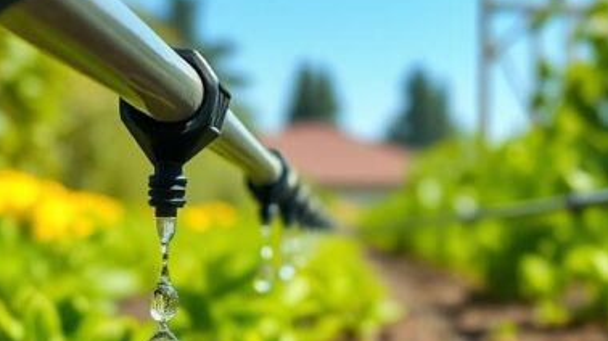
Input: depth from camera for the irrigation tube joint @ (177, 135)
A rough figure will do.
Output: Around 0.36 metres.
